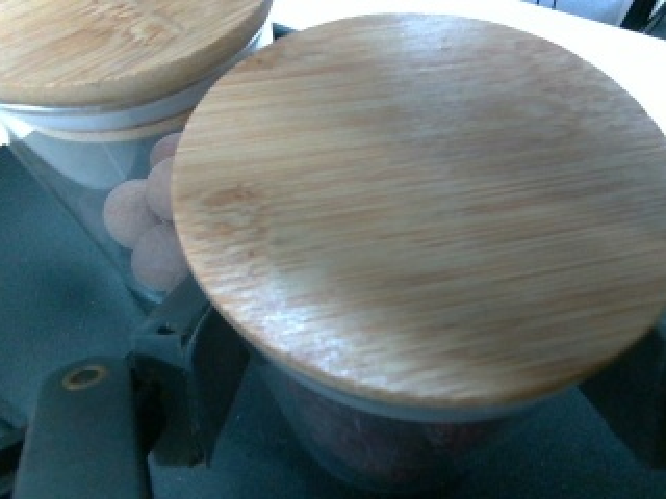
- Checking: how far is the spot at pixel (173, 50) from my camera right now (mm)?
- Depth: 78 mm.
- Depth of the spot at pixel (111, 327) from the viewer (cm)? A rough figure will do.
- The spot at pixel (111, 327) sits about 15 cm away.
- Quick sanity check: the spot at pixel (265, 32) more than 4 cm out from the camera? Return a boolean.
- True
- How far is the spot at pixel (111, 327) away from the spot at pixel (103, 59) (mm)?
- The distance is about 93 mm.
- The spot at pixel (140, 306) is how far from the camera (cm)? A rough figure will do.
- 15 cm, roughly.
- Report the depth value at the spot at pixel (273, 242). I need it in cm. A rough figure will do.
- Somewhere near 5 cm.
